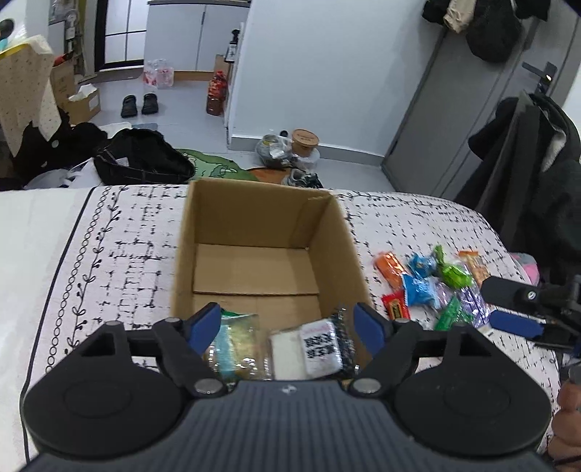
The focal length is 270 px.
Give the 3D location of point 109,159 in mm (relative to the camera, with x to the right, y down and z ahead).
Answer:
(-603, -282, 736)

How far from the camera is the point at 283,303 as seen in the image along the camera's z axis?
294mm

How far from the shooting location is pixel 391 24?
89.9cm

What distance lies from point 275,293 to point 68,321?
9.58 inches

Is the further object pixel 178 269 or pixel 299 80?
pixel 299 80

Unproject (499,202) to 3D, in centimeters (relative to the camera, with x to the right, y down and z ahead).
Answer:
(49.0, -9.4, 48.0)

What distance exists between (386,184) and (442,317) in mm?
1288

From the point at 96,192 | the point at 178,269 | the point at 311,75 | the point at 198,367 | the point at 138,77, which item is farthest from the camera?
the point at 138,77

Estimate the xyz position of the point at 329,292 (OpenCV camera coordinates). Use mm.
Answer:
(44, 52, 283)

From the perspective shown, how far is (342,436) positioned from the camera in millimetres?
43

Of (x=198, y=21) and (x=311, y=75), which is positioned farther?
(x=198, y=21)

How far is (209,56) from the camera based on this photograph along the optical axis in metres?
1.814

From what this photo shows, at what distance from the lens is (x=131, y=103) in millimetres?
1325

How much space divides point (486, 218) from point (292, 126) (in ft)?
3.514

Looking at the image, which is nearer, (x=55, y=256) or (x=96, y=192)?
(x=55, y=256)

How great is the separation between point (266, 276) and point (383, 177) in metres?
1.398

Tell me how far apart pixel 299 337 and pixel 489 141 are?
30.20 inches

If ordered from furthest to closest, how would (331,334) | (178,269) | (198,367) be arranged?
1. (331,334)
2. (178,269)
3. (198,367)

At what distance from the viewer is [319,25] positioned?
2.986ft

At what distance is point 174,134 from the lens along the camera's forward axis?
1313mm

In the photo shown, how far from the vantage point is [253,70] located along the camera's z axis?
1061 mm

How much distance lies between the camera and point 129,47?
183.9 centimetres

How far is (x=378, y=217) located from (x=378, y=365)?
0.395 meters
